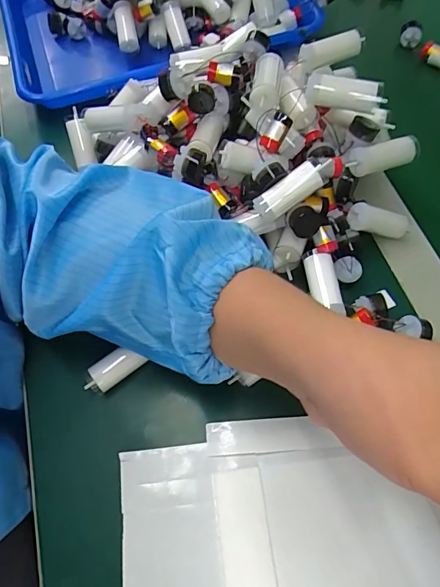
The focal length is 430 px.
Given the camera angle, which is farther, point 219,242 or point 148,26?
point 148,26

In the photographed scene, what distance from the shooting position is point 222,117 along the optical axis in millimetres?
351

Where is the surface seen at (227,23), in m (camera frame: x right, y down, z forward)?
(0.008, -0.295, 0.472)

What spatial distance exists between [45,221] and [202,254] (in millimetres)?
97

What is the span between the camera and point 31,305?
0.265 m

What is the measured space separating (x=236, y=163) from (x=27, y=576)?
0.981 ft

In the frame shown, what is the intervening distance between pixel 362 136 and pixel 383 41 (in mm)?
366

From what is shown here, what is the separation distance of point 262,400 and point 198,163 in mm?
169

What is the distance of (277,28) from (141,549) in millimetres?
495

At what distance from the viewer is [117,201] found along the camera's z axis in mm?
271

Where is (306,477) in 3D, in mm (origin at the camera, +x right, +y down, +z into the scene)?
(56, 119, 278)

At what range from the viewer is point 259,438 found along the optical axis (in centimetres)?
28.7

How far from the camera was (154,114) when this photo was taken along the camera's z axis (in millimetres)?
345

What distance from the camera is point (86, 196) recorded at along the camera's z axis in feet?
0.874

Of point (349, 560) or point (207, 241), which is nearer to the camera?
point (207, 241)

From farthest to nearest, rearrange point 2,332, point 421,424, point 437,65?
1. point 437,65
2. point 2,332
3. point 421,424

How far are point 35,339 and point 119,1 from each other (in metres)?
0.372

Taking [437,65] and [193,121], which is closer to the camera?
[193,121]

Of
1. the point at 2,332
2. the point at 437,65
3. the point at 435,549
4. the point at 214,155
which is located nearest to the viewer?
the point at 435,549

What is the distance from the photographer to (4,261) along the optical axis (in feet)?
0.828

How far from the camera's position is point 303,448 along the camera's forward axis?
0.285m

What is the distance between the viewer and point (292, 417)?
0.291 meters

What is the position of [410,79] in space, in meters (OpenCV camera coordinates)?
(0.225, -0.253, 0.509)
